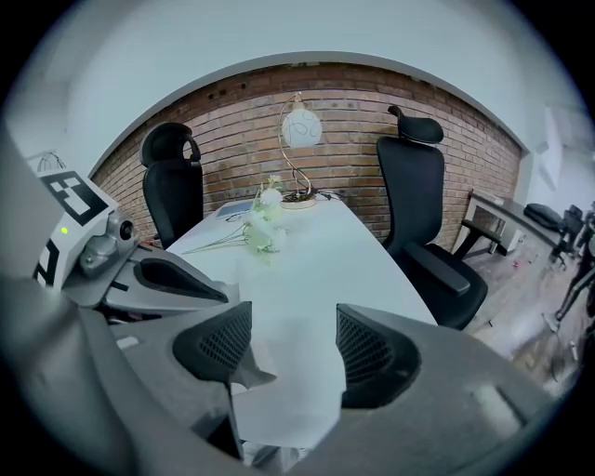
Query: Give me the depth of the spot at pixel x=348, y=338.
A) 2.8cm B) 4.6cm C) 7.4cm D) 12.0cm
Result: C) 7.4cm
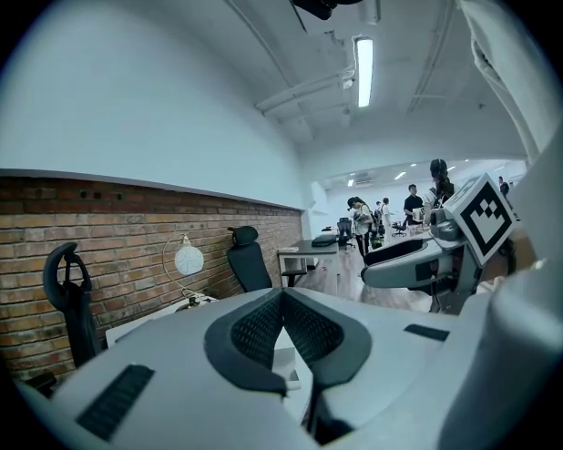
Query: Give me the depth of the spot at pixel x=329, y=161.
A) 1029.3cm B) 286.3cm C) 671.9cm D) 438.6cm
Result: B) 286.3cm
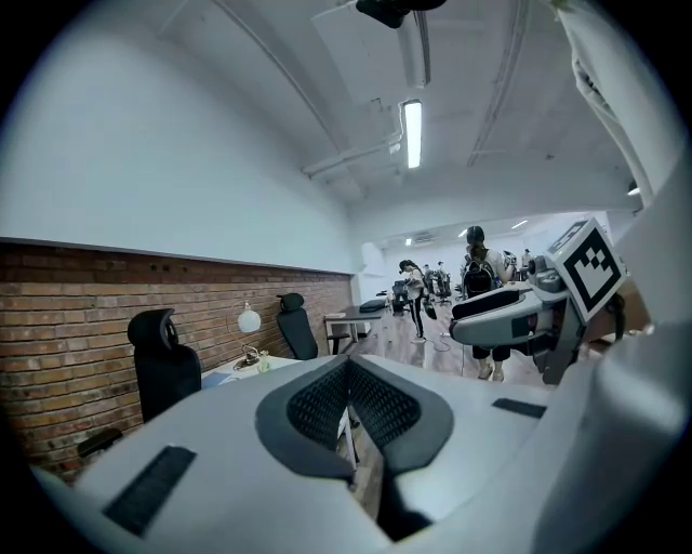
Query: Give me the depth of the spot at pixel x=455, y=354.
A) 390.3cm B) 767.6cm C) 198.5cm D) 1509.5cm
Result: C) 198.5cm
